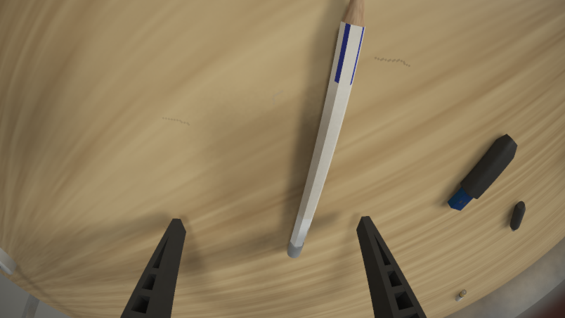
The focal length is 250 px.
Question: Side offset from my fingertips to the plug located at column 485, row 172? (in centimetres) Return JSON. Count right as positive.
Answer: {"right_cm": 10.2}

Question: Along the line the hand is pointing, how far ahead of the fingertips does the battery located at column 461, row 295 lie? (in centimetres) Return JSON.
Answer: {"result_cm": 0.7}

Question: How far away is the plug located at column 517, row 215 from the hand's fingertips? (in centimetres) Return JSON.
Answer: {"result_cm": 19.8}

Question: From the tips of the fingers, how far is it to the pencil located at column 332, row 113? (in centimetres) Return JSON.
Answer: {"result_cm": 5.6}

